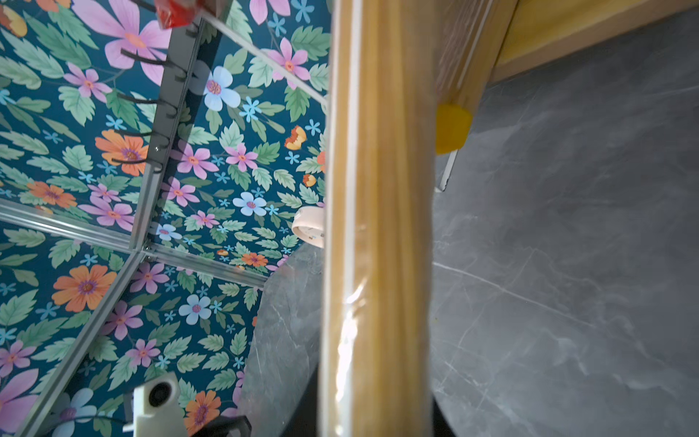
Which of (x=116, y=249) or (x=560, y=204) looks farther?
(x=116, y=249)

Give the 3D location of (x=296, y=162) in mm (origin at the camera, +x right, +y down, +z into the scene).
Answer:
(-166, -108, 586)

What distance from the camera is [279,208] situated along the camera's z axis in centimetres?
69.0

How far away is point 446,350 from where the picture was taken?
0.906 feet

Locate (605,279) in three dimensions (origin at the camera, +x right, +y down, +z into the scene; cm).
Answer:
(19.3, 5.2, 19.7)

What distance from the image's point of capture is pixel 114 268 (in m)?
0.711

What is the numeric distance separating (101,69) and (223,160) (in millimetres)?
226

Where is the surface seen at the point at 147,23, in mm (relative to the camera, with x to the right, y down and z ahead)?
(-344, -275, 381)

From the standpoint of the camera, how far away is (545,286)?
227mm

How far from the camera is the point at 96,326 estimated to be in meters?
0.618

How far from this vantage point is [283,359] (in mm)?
568

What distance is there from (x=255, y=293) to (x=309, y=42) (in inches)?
32.97

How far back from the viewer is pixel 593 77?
0.264m

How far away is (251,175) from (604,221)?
2.087 ft

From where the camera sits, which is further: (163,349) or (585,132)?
(163,349)

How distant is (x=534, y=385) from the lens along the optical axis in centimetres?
20.6

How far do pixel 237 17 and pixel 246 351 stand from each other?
0.876 m

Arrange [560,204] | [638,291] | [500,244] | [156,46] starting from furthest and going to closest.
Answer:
[156,46] > [500,244] > [560,204] > [638,291]

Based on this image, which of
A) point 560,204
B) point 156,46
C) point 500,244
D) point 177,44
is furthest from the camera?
point 156,46

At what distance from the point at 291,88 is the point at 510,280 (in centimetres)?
46.2

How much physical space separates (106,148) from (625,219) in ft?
2.787

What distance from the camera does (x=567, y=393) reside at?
190mm

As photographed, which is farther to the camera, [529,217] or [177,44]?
[177,44]
